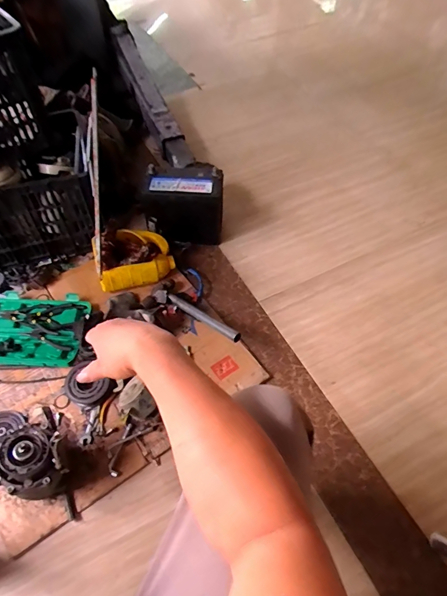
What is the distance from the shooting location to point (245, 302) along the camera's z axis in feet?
3.665

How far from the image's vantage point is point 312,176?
153.0 cm

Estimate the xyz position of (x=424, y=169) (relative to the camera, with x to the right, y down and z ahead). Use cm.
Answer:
(76.9, -49.2, 151.6)

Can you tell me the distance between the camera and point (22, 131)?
3.310 feet

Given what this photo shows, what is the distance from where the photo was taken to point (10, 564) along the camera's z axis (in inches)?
28.51

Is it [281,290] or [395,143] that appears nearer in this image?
[281,290]

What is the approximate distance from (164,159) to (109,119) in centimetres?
25.0

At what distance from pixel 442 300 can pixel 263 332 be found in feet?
1.789

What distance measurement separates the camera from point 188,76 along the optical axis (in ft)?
6.579

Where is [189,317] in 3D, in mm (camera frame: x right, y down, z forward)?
(-97, 57, 1067)

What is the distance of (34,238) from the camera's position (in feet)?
3.687

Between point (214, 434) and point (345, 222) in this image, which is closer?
point (214, 434)

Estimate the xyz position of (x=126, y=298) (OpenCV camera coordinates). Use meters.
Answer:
(-0.281, 0.001, 1.078)

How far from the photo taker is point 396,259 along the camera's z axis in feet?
4.045

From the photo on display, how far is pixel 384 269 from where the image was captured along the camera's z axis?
1.210 metres

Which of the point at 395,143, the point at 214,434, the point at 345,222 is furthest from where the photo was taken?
the point at 395,143

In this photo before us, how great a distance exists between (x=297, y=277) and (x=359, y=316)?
0.218 metres

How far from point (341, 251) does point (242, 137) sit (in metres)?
0.765

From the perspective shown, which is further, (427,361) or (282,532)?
(427,361)

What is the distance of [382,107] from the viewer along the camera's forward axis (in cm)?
198.9

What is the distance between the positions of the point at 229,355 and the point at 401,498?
50.8cm

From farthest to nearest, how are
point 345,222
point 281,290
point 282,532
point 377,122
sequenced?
1. point 377,122
2. point 345,222
3. point 281,290
4. point 282,532

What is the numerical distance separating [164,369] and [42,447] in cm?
47.9
